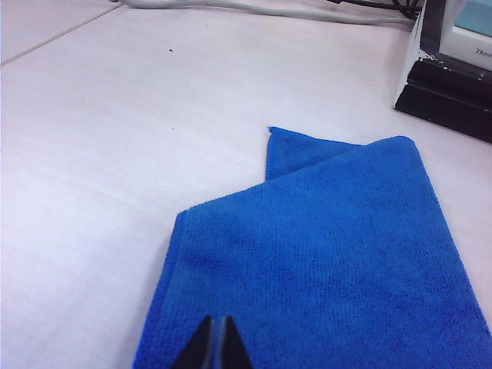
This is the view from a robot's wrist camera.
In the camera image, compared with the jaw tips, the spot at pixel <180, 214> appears higher.
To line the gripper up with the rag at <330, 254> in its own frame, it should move 5 cm to the right and 5 cm down.
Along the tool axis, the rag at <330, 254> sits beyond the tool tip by 8 cm.
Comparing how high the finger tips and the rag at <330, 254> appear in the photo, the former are lower.
